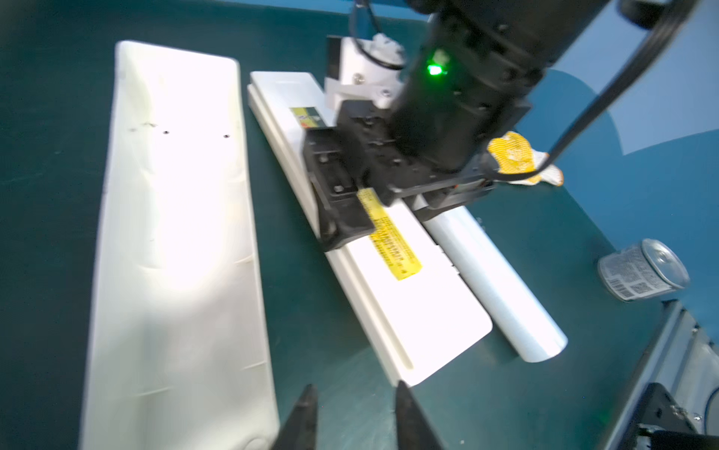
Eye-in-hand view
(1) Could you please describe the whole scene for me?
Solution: A black robot arm with a green light is reaching over a dark green table, with its gripper at a long white case that has yellow labels. A long, open white tray or cover lies to the left, and a white cylinder lies to the right of the case. A can and what looks like a yellow and white glove are also on the table, and the tips of another gripper show at the bottom edge.
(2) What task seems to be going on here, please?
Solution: A robot arm seems to be handling or holding a long white case on the table.
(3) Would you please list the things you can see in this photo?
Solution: I can see a black robot arm, a white case with yellow labels, an open white tray or cover, a white cylinder, a can, a yellow and white item like a glove, and a dark green table.
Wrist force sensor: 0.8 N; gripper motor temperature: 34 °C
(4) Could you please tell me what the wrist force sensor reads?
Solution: It reads 0.8 N.
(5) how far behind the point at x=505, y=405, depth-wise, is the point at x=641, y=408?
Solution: 5.2 cm
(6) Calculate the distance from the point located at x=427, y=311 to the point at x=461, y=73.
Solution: 13.0 cm
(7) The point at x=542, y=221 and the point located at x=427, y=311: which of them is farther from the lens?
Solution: The point at x=542, y=221
